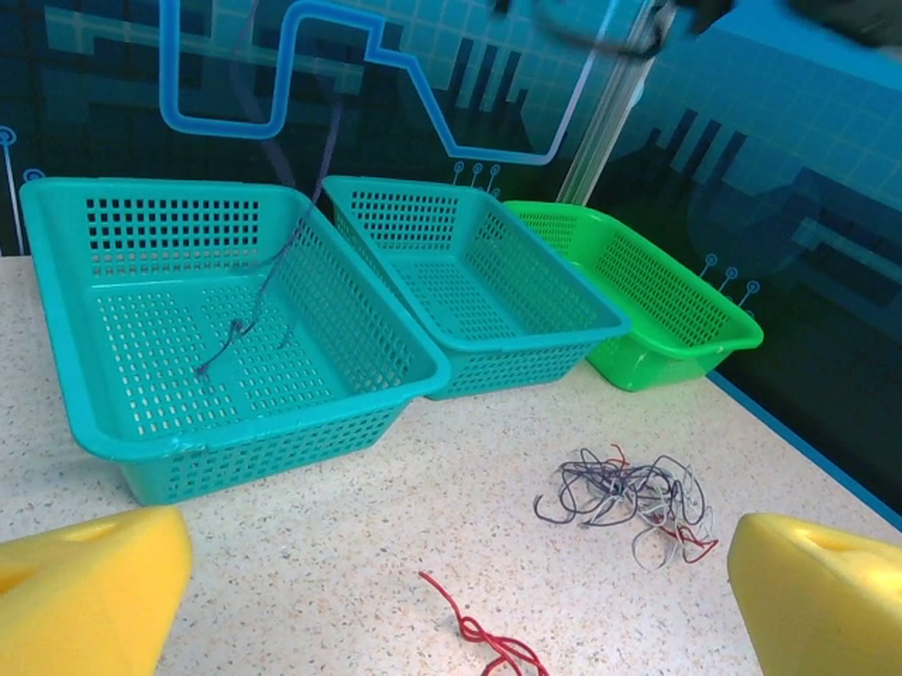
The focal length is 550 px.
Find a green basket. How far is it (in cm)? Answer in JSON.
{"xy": [691, 327], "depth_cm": 81.8}
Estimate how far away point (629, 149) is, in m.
0.906
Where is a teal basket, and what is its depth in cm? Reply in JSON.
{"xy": [148, 266], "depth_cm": 57.1}
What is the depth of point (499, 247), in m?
0.774
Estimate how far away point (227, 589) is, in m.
0.358
